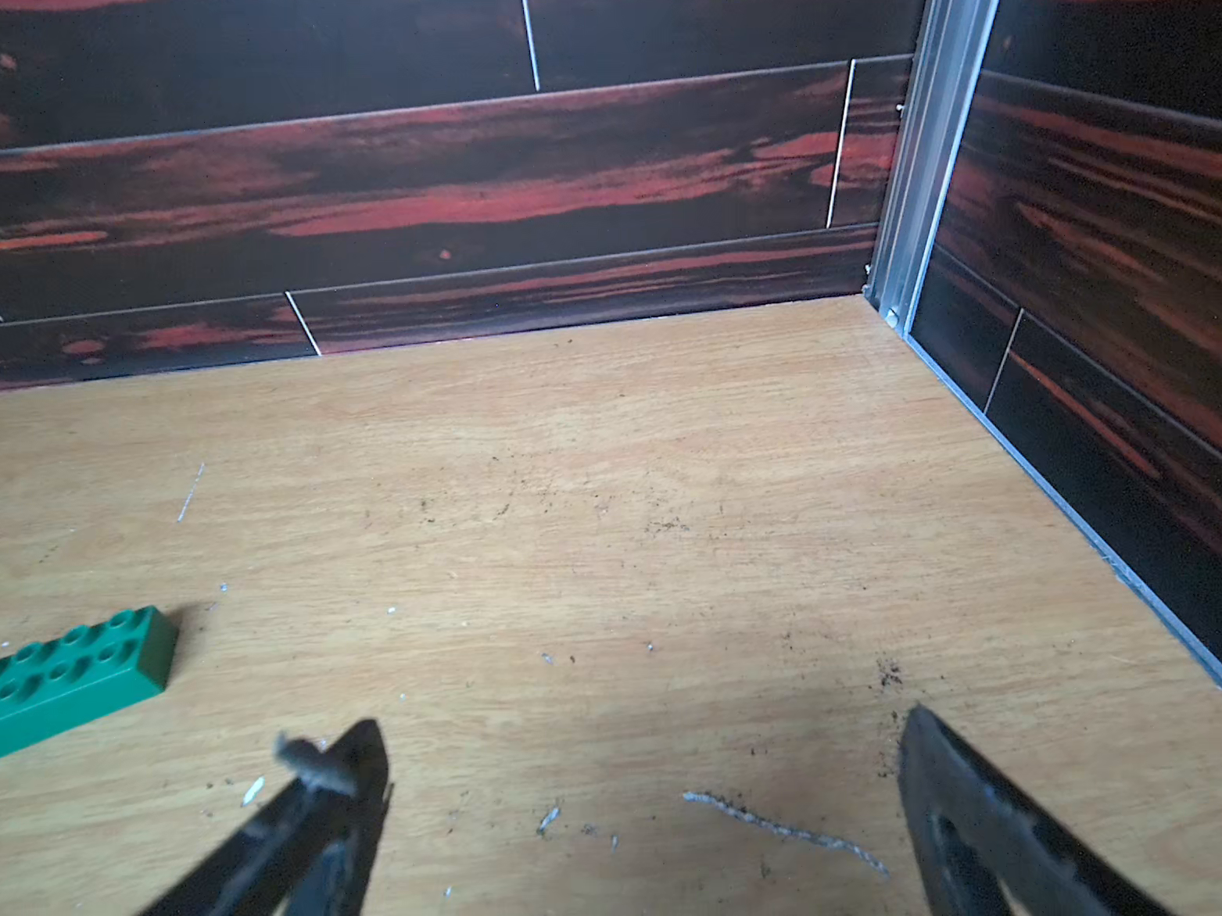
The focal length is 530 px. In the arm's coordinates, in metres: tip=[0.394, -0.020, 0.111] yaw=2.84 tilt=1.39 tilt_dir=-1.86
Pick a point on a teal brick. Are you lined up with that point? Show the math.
Teal brick: at (30, 695)
Spot straight below the gripper: (656, 915)
Gap right in the image ≈ -0.244 m
Gap up in the image ≈ 0.061 m
Image right, in the arm's axes = (cos(yaw), sin(yaw)) = (cos(2.84), sin(2.84)) = (-0.955, 0.297)
Image up, in the arm's axes = (-sin(yaw), cos(yaw)) = (-0.297, -0.955)
Move = gap right · image right + gap up · image up = -0.244 · (-0.955, 0.297) + 0.061 · (-0.297, -0.955) = (0.215, -0.131) m
New position = tip + move = (0.394, -0.020) + (0.215, -0.131) = (0.609, -0.151) m
Length of the move = √(0.215² + (-0.131)²) = 0.252 m
Lined up (within 0.02 m)? 0.252 ≥ 0.02, so no
